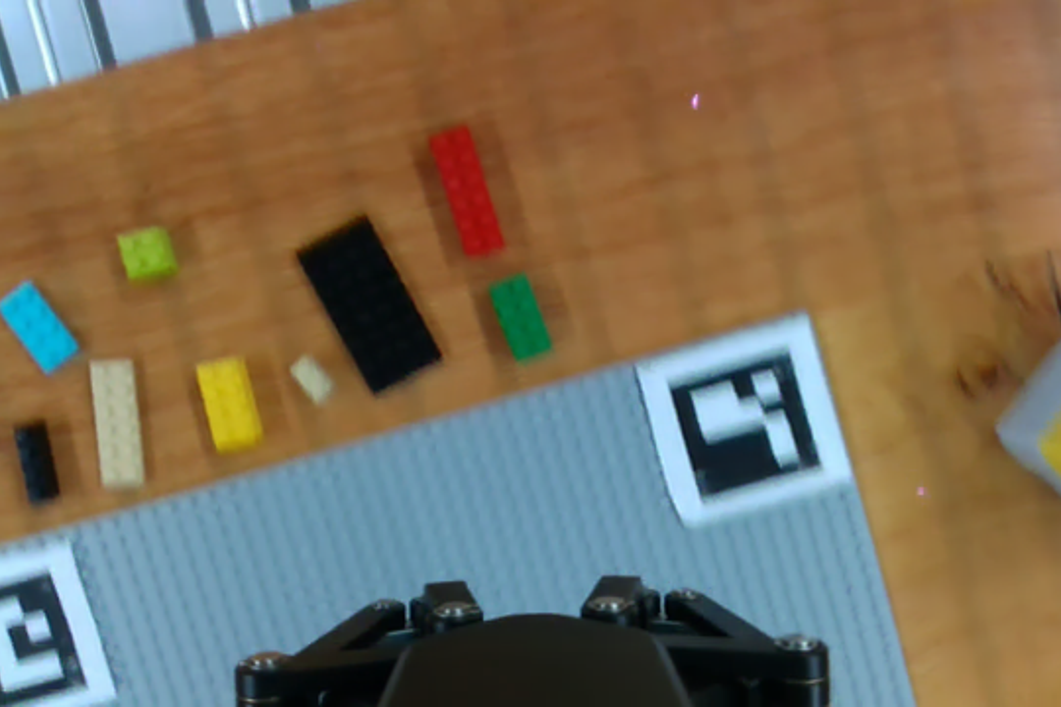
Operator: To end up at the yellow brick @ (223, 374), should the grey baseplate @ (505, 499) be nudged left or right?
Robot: Left
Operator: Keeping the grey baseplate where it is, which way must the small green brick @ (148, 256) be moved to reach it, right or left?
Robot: Right
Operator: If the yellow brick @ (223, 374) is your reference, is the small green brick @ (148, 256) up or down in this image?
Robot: Up
